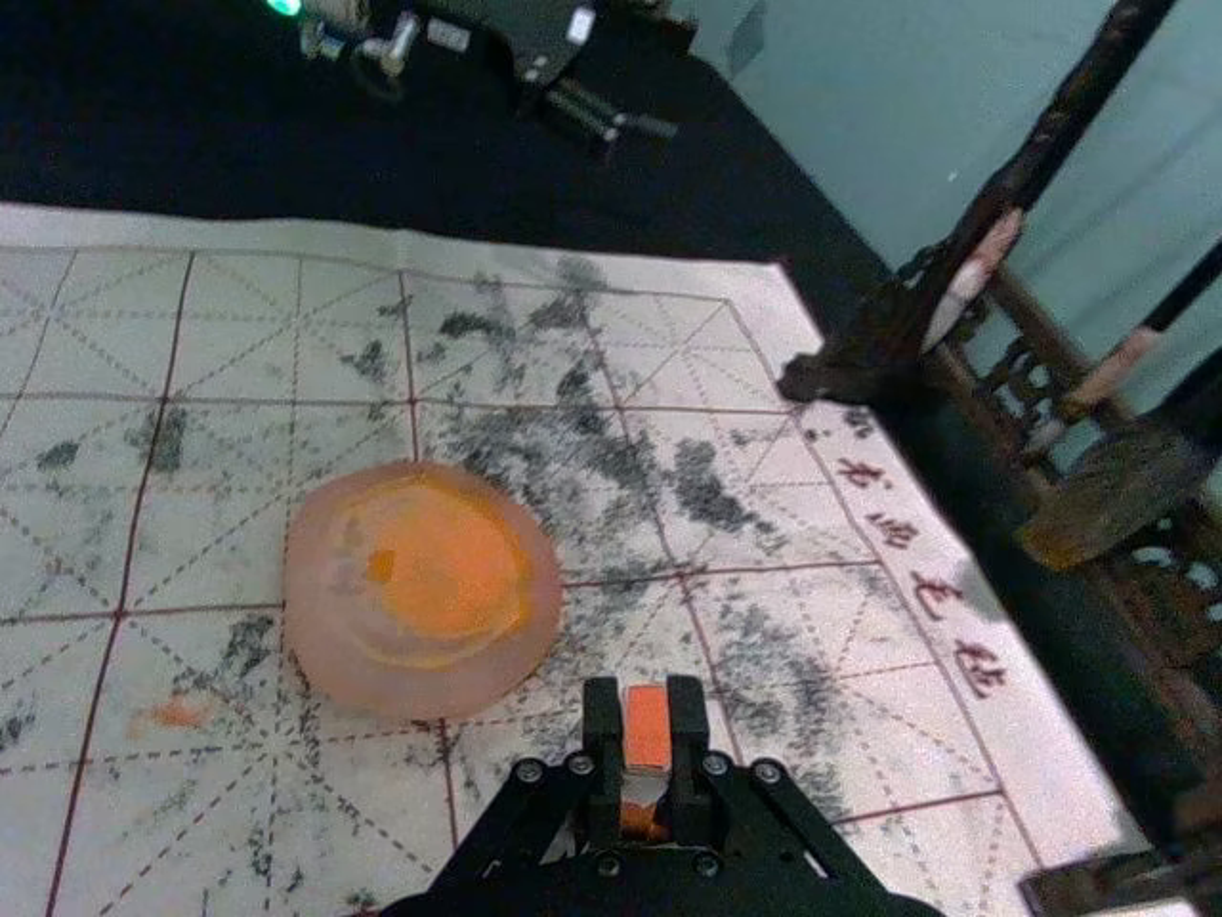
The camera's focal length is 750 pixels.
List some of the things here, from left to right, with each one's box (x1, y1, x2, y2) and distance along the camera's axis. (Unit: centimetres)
- round translucent dish: [284, 462, 561, 718]; 25.9 cm
- dark wooden brush rack: [924, 269, 1222, 915]; 26.1 cm
- calligraphy brush: [1018, 348, 1222, 569]; 23.8 cm
- calligraphy brush: [1022, 239, 1222, 460]; 27.0 cm

